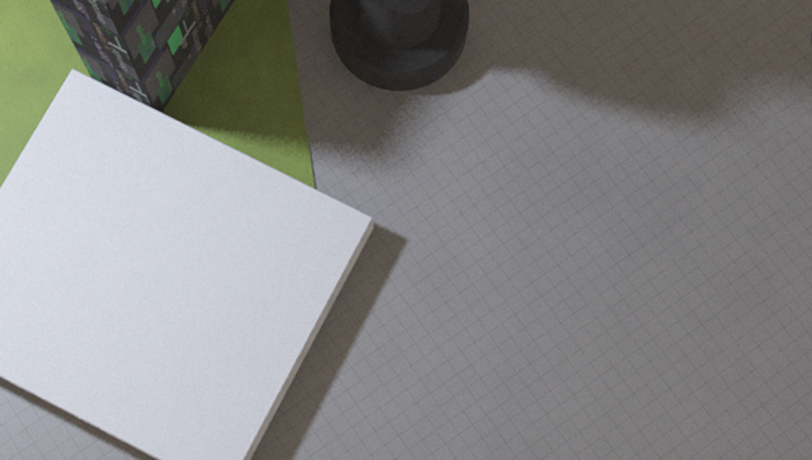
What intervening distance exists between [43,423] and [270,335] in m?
0.18

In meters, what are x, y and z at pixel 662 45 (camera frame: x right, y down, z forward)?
(0.199, -0.143, 1.185)

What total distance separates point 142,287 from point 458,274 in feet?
0.76

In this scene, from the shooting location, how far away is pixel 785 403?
1115 mm

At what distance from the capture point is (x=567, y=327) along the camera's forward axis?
1128 mm

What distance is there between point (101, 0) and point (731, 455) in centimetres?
54.6

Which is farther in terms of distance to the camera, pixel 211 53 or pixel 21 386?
pixel 211 53

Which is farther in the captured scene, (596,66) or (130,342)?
(596,66)

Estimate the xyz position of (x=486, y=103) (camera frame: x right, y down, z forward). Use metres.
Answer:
(0.062, -0.097, 1.171)

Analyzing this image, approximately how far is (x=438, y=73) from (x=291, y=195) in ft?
0.49

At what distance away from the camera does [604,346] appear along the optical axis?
1125mm

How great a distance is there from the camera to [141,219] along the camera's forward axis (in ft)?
3.64

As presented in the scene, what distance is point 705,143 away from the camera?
1.17 meters

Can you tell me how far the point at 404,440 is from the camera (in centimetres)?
110.5

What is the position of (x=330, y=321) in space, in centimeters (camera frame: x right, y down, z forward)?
(-5.6, 6.8, 112.7)

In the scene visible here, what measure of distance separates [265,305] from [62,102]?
0.22 m

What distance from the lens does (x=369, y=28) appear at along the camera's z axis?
1132 mm

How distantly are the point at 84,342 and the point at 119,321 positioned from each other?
0.093ft

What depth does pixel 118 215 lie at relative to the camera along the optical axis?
1112 millimetres

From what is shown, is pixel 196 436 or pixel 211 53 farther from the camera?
pixel 211 53

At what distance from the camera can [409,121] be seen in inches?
45.95
